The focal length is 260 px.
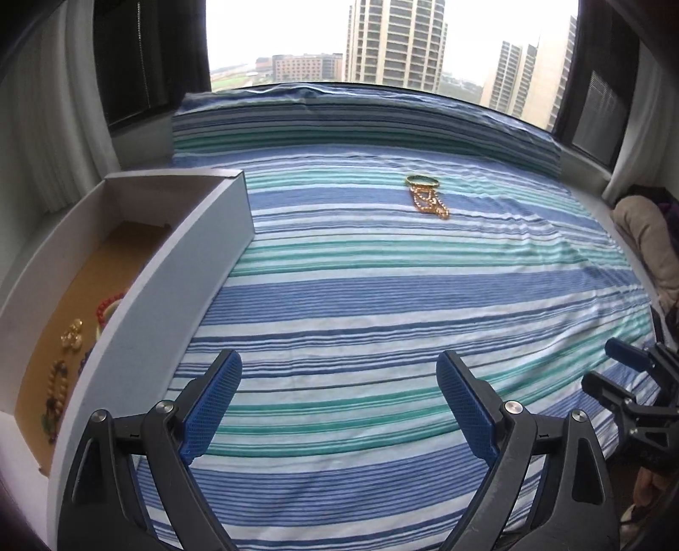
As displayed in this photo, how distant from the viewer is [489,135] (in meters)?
0.56

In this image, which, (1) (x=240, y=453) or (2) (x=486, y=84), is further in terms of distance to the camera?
(2) (x=486, y=84)

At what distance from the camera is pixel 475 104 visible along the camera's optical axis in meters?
0.61

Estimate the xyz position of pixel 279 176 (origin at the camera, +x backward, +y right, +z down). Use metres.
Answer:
(-0.456, -0.108, -0.195)

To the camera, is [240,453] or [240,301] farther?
[240,301]

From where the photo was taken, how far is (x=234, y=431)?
0.19m

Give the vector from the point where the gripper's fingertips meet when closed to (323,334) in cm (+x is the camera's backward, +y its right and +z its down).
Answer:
(-12.9, -1.3, 1.9)

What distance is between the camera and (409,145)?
0.59 m

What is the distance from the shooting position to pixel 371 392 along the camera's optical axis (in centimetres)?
22.3

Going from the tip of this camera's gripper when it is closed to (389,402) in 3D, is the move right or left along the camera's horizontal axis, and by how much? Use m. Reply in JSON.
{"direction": "right", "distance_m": 0.048}

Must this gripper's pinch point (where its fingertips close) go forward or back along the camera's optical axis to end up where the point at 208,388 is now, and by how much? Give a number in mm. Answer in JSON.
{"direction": "back", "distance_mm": 50}

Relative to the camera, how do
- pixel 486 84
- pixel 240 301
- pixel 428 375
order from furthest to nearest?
1. pixel 486 84
2. pixel 240 301
3. pixel 428 375

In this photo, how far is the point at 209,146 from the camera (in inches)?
20.85

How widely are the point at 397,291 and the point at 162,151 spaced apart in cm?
69.5

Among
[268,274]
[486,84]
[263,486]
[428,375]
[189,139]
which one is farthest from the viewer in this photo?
[486,84]

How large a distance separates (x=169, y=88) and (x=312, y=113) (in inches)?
18.77

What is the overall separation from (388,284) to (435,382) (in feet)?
0.41

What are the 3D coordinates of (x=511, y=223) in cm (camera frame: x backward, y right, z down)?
(-41.0, 33.1, -10.8)

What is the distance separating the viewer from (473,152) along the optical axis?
1.960 feet

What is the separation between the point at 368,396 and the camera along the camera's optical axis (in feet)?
0.72

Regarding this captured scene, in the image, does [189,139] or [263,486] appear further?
[189,139]

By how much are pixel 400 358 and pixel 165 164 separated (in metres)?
0.67

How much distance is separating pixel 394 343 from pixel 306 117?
539mm

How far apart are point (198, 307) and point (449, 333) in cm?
27.3

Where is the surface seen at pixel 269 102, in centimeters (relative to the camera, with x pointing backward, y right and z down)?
(-49.6, -15.8, -41.7)

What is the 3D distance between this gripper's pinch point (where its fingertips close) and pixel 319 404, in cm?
11.3

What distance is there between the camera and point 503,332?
0.27 meters
